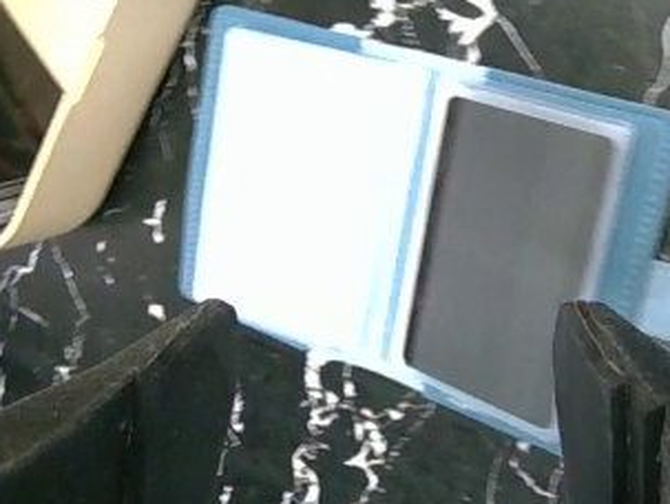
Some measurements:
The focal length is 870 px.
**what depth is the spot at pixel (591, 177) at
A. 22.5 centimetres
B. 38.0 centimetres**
A

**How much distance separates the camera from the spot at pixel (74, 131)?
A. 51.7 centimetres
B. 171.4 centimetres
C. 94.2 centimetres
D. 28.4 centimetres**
D

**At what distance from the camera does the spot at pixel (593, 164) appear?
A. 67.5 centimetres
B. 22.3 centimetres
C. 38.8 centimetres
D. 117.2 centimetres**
B

